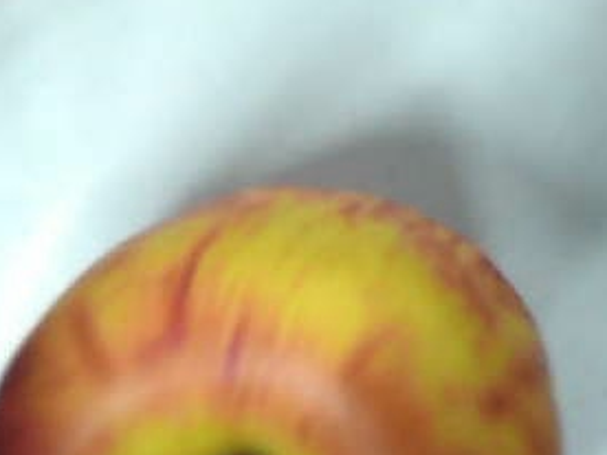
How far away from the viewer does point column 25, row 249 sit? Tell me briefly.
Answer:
From where the picture was taken, point column 25, row 249 is about 0.161 metres away.
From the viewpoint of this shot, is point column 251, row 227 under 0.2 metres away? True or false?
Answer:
True
